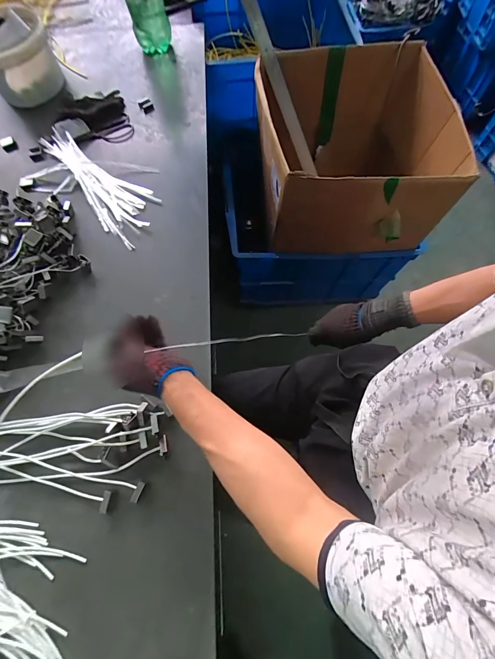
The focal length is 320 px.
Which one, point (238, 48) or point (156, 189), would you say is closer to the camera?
point (156, 189)

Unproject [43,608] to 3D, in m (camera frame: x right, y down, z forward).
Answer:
(-0.308, 0.421, 0.483)

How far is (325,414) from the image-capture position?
0.523 metres

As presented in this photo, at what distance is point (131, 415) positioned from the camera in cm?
55.2

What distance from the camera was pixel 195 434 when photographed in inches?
15.72

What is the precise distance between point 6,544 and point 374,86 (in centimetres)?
135.5

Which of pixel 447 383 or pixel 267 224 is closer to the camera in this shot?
pixel 447 383

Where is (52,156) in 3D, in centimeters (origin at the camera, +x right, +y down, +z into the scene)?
(-45.3, -40.4, 74.6)

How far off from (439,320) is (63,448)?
2.207 feet

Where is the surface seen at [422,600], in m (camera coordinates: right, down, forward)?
(0.112, 0.174, 0.206)

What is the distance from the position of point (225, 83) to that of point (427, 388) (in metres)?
0.979

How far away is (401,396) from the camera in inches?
14.38

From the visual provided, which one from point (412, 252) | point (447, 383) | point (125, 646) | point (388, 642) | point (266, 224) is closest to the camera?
point (388, 642)

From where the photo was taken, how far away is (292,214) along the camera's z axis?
2.865 ft

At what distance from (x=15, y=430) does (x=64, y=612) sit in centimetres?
29.5

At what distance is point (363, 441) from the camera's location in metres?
0.411

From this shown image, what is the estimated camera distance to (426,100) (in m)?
0.831

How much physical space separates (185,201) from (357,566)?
0.716m

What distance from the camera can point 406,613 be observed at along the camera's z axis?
205 mm

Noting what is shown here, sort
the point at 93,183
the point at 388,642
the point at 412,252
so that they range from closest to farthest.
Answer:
the point at 388,642, the point at 93,183, the point at 412,252

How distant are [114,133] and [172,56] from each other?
0.271 metres

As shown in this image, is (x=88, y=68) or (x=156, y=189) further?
(x=88, y=68)

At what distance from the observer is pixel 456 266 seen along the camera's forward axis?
1.506m
